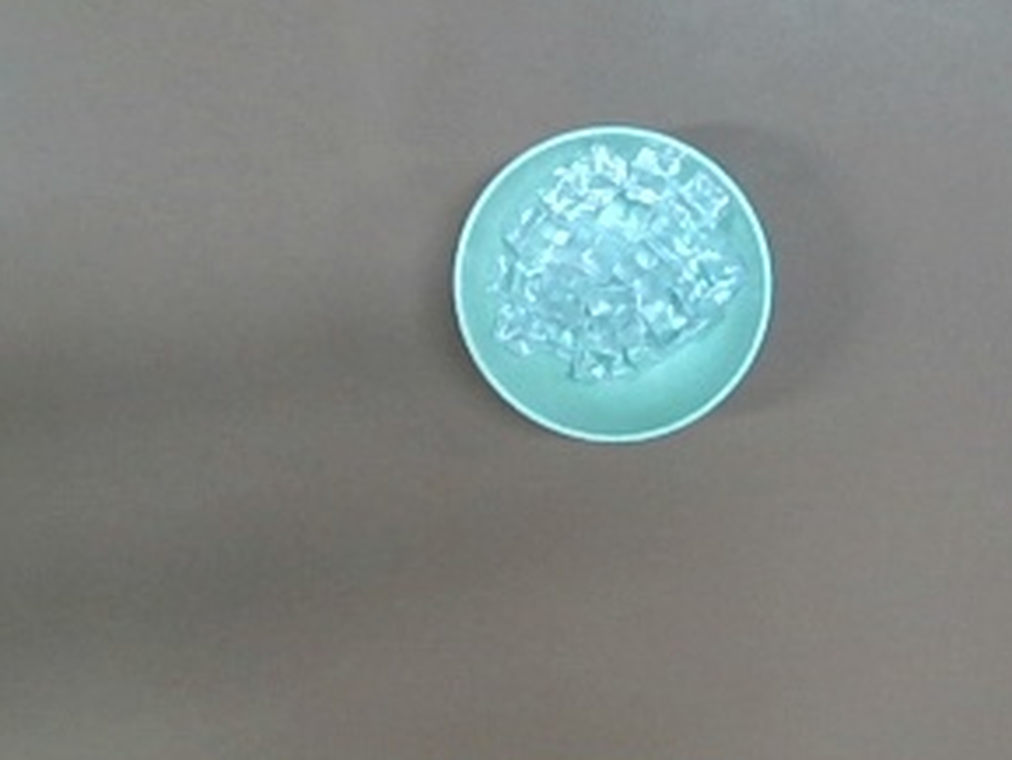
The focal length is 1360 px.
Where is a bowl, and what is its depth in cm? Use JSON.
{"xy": [484, 316], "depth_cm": 59.3}
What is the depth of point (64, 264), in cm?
62.9
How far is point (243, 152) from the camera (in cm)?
61.9
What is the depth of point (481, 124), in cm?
61.5
